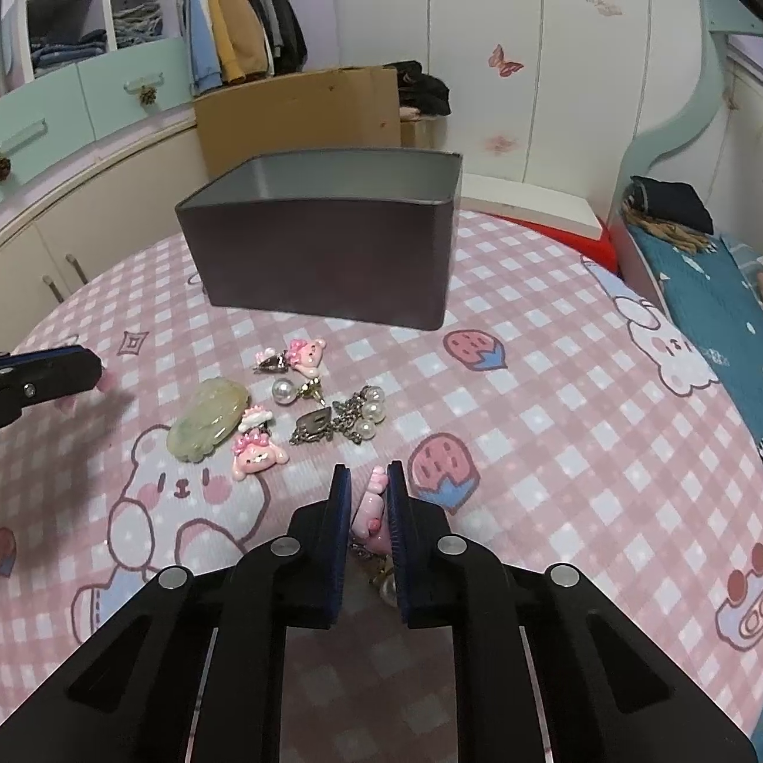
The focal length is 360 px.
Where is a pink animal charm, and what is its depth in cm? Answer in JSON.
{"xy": [256, 454], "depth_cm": 13.3}
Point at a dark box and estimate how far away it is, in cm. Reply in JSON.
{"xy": [350, 234], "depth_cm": 14.7}
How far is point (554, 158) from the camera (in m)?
1.034
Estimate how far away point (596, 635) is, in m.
0.048
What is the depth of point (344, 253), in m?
0.156
